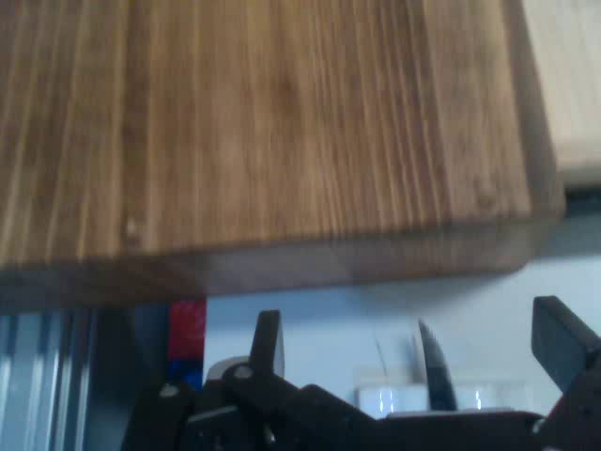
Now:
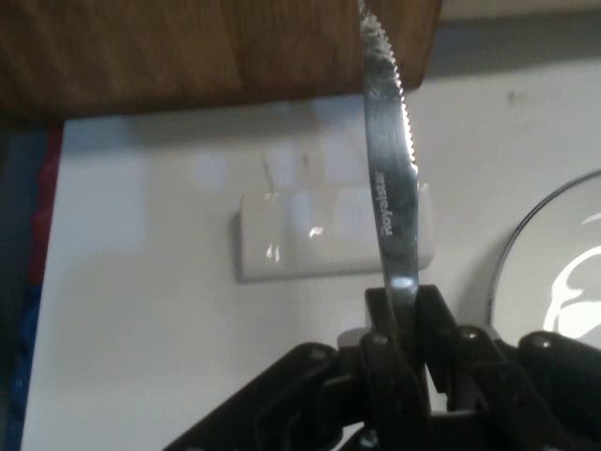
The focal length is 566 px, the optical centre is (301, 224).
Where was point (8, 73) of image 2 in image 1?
[164, 287]
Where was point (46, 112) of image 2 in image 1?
[191, 295]
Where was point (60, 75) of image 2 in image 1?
[205, 284]
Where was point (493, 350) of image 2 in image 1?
on the gripper
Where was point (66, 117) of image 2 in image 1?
[207, 295]
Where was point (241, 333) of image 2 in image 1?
out of view
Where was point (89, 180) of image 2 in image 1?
[229, 354]
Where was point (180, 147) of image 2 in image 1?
[303, 323]
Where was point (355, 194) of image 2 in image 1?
[462, 393]
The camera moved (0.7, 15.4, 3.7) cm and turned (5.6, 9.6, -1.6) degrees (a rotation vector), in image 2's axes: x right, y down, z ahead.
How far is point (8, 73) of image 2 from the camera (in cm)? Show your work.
Same point in image 1: (164, 287)
Lens distortion: small
With the camera's turn undone = (164, 287) rotated by (-5.6, -9.6, 1.6) degrees = (52, 344)
Disparity in y = 344 - 73 = 271 px
Pixels from centre = 344 - 224 = 120 px
Depth = (focal length · move down - pixels from centre · move ahead) / disparity = (566 · 15.4 - 120 · 3.7) / 271 = (8716.4 - 444) / 271 = 8272.4 / 271 = 30.5 cm
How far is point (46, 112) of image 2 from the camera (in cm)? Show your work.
Same point in image 1: (191, 295)
Lens distortion: small
With the camera's turn undone = (191, 295) rotated by (-5.6, -9.6, 1.6) degrees = (82, 352)
Disparity in y = 352 - 112 = 240 px
Pixels from centre = 352 - 224 = 128 px
Depth = (focal length · move down - pixels from centre · move ahead) / disparity = (566 · 15.4 - 128 · 3.7) / 240 = (8716.4 - 473.6) / 240 = 8242.8 / 240 = 34.3 cm
